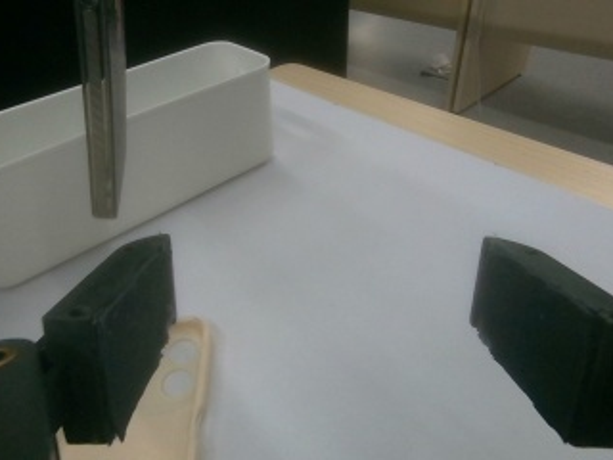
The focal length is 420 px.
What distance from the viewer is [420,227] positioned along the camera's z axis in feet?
1.072

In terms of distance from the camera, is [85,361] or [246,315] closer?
[85,361]

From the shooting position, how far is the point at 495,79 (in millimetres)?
1938

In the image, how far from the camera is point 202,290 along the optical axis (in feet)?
0.956

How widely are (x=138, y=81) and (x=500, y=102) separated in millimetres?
1862

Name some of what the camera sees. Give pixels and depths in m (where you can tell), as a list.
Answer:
- bin (186, 140): 0.330 m
- hanging grey case (102, 94)

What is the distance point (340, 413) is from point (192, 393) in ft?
0.275

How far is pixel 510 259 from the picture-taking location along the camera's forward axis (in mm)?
88

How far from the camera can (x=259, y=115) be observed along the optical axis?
1.198 ft

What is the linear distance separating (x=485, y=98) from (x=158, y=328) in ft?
6.921

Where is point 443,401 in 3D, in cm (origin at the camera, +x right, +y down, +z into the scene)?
(7.3, 9.2, 22.5)

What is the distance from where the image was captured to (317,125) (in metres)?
0.457

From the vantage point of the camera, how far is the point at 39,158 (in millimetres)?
265

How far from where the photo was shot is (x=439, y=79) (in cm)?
209.8

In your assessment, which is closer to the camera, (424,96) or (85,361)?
(85,361)

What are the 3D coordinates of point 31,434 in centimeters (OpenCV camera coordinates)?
(-3.1, 2.3, 4.5)

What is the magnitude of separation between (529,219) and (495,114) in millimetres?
1676

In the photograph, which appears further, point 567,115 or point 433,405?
point 567,115
